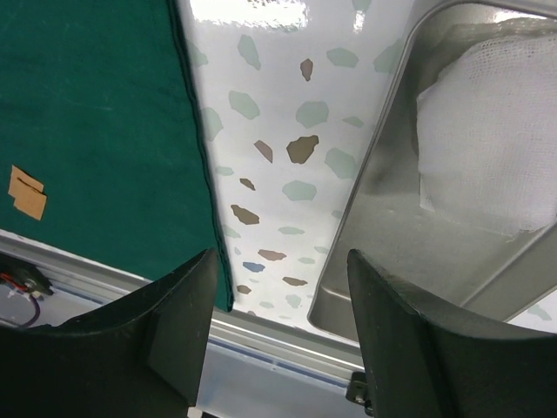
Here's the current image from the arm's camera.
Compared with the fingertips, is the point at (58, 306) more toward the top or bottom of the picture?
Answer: bottom
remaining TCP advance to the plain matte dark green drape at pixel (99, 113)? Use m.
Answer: roughly 0.079 metres
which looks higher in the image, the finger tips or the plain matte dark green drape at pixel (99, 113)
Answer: the plain matte dark green drape at pixel (99, 113)
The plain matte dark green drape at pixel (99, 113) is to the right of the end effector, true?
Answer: no
